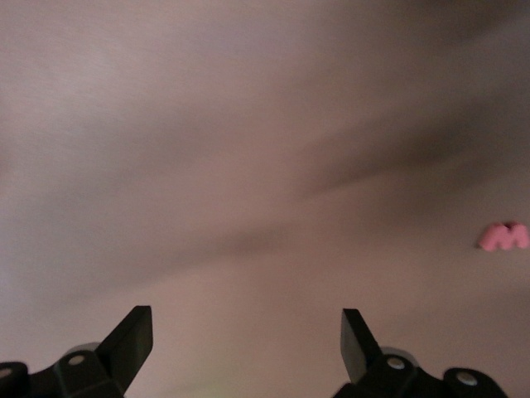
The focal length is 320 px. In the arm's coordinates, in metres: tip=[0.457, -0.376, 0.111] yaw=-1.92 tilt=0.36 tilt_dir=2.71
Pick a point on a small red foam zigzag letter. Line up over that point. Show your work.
Small red foam zigzag letter: at (499, 235)
Spot straight below the gripper: (258, 214)
Error right in the picture ≈ 0.204 m
Error up in the picture ≈ -0.019 m
Picture right, in the arm's axes = (cos(yaw), sin(yaw)) = (cos(-1.92), sin(-1.92)) = (-0.342, -0.940)
Picture up, in the arm's axes = (-sin(yaw), cos(yaw)) = (0.940, -0.342)
Move = error right × picture right + error up × picture up = 0.204 × (-0.342, -0.940) + (-0.019) × (0.940, -0.342) = (-0.088, -0.185) m
Target = tip + move = (0.457, -0.376) + (-0.088, -0.185) = (0.369, -0.561) m
Distance to move = √((-0.088)² + (-0.185)²) = 0.205 m
Lined up before moving (within 0.02 m)? 0.205 ≥ 0.02, so no
